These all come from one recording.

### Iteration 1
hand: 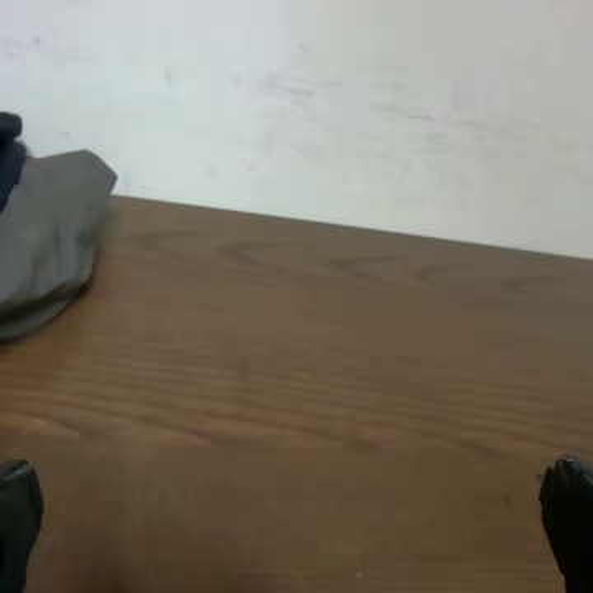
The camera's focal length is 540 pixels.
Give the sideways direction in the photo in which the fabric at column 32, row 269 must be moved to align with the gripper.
right

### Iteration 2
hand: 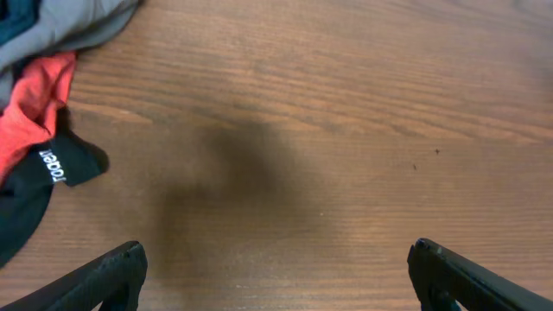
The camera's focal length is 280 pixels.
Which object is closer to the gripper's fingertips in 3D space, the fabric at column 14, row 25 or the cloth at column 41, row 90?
the cloth
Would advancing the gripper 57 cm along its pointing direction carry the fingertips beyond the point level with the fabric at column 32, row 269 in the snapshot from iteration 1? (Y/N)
Y
